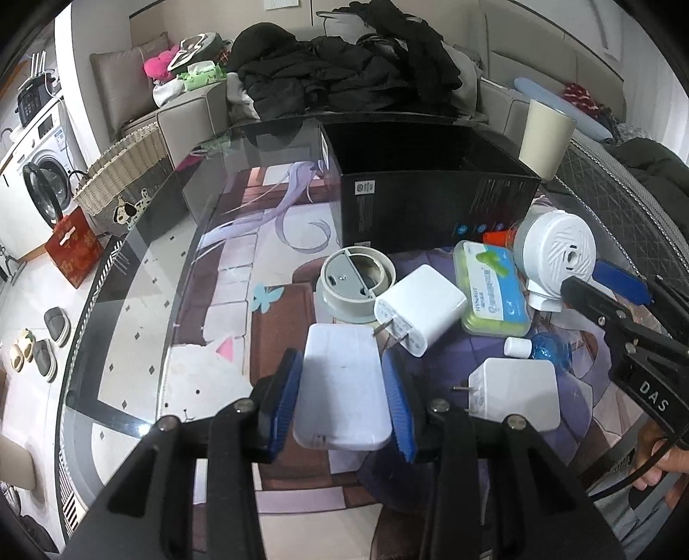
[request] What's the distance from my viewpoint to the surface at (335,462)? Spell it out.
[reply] Twelve centimetres
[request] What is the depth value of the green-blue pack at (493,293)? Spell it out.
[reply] Sixteen centimetres
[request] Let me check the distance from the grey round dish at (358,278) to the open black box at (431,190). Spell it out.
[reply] Eight centimetres
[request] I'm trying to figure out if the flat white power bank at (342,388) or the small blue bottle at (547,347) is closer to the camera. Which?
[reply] The flat white power bank
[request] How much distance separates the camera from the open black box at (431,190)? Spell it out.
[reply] Seventeen centimetres
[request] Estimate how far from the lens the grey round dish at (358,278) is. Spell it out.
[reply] Seventeen centimetres
